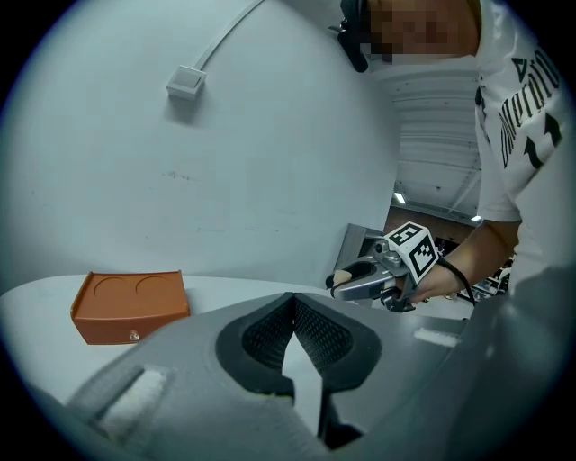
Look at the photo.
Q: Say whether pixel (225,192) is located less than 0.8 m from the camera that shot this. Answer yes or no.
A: Yes.
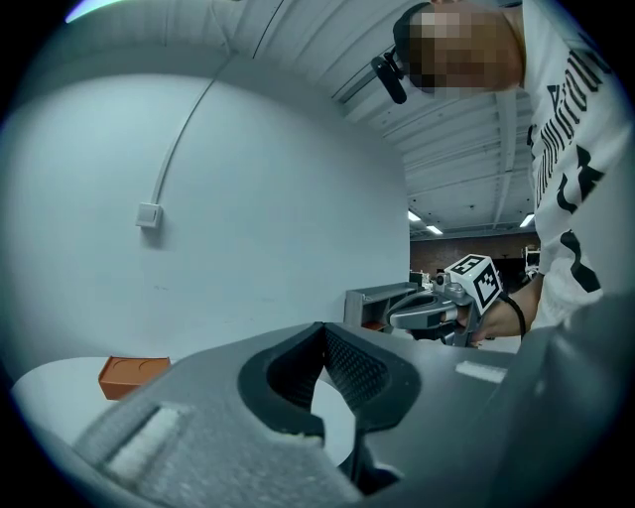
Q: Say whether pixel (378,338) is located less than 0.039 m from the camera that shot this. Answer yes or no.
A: No.
